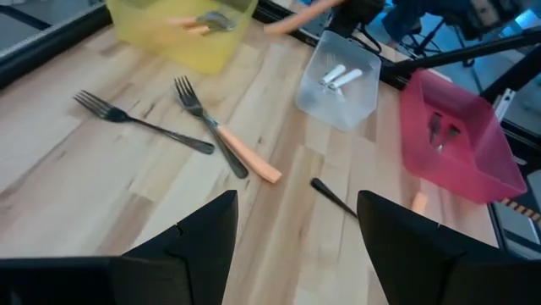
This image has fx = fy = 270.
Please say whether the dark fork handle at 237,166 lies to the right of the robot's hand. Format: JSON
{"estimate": false}

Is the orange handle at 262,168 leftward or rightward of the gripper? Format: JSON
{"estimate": "left"}

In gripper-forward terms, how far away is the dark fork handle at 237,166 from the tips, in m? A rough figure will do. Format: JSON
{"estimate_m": 0.24}

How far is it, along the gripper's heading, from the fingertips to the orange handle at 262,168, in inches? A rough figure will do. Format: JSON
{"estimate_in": 9}

